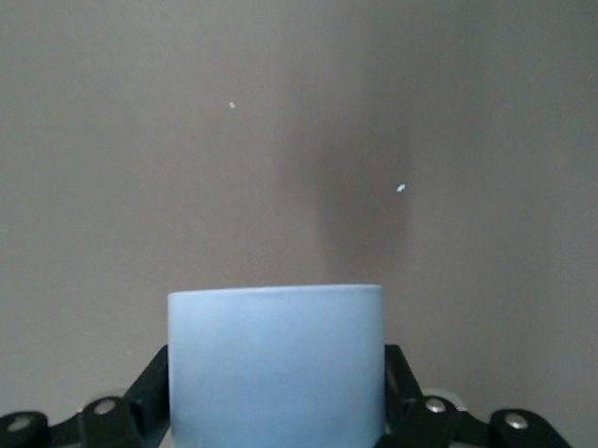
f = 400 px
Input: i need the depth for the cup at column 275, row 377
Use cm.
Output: roughly 10.7 centimetres
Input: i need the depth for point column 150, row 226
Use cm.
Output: roughly 31.9 centimetres
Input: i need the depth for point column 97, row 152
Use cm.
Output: roughly 31.5 centimetres
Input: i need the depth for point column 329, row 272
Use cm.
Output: roughly 32.7 centimetres
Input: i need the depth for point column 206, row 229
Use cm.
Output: roughly 32.1 centimetres
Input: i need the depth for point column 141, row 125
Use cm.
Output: roughly 31.7 centimetres
